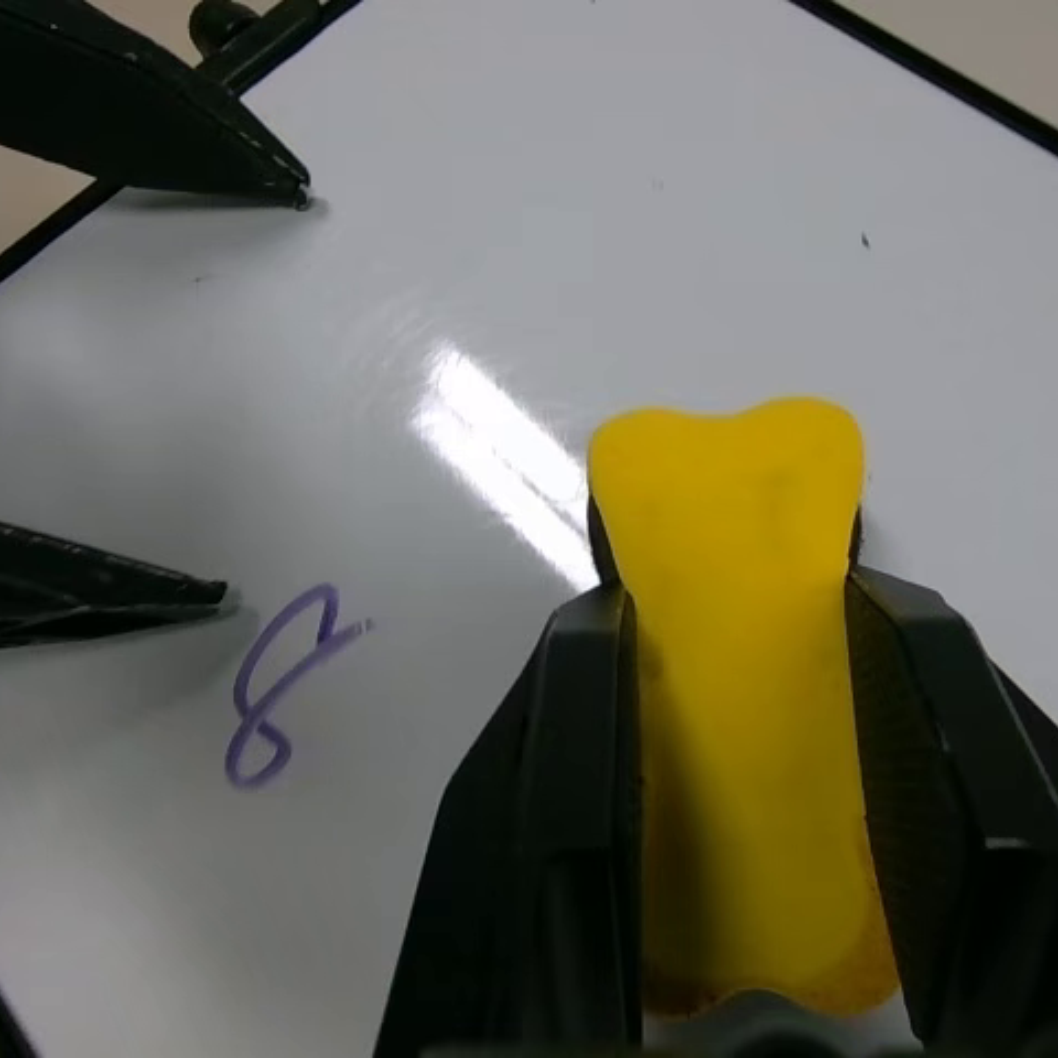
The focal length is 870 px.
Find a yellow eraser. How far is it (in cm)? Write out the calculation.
Position in the image: (724, 508)
Opposite edges: (723, 417), (759, 989)
Size in pixels = √((759 - 723)² + (989 - 417)²) = 573 px
Actual size ≈ 6.3 cm
Depth = focal length · actual size / size in pixels = 870 · 6.3 / 573 = 9.6 cm
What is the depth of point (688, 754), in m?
0.09
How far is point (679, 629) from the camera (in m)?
0.10
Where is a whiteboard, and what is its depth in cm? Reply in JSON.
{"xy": [591, 210], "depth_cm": 14.9}
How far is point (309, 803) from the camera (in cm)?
12.2
